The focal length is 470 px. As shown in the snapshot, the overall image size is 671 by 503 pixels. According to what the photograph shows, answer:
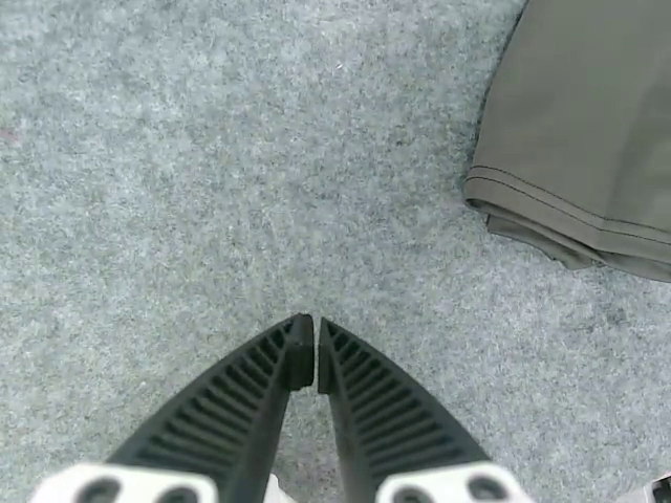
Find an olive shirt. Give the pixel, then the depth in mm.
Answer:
[588, 126], 270 mm

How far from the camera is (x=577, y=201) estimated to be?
0.262m

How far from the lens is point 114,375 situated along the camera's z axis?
25.0 cm

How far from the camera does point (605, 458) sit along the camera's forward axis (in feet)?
0.941

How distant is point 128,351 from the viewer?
0.825ft

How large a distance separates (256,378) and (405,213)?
182 millimetres

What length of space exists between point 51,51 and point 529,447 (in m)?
0.345

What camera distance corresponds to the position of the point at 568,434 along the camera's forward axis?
0.284 metres

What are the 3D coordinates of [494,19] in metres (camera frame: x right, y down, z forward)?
(0.088, -0.138, 0.281)

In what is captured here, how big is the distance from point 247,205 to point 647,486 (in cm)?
29.6

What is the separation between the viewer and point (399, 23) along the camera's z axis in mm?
273

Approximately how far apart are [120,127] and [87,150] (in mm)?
21

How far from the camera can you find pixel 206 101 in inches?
10.20

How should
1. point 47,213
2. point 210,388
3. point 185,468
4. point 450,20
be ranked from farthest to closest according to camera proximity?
point 450,20, point 47,213, point 210,388, point 185,468

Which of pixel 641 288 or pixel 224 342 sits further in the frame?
pixel 641 288

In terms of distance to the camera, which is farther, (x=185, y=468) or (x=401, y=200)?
(x=401, y=200)

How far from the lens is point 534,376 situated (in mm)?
283

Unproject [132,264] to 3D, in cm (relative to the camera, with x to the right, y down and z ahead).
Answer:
(-11.4, 0.7, 25.3)
